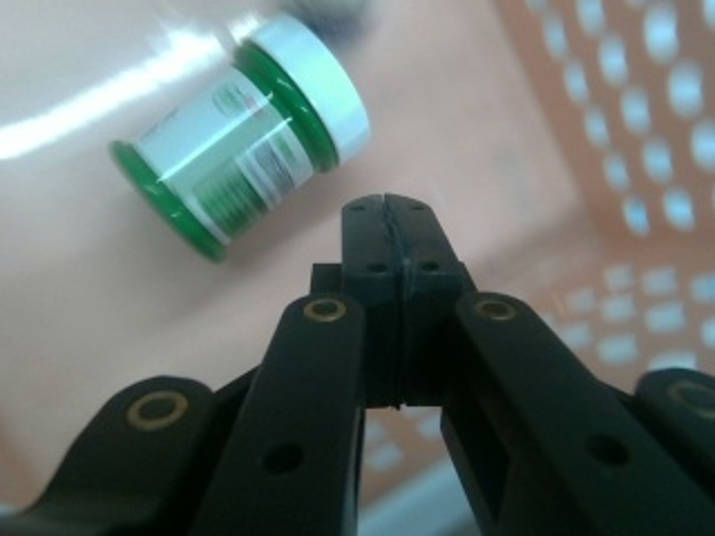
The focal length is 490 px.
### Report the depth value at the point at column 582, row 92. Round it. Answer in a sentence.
The camera is separated from the point at column 582, row 92 by 15 centimeters.

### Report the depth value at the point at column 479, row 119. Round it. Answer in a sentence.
The camera is separated from the point at column 479, row 119 by 17 centimeters.

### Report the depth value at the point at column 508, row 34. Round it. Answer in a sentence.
The camera is separated from the point at column 508, row 34 by 16 centimeters.

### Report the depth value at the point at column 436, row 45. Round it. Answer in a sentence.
The camera is separated from the point at column 436, row 45 by 16 centimeters.

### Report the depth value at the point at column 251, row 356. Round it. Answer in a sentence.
The camera is separated from the point at column 251, row 356 by 15 centimeters.

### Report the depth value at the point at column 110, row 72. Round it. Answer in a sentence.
The camera is separated from the point at column 110, row 72 by 15 centimeters.

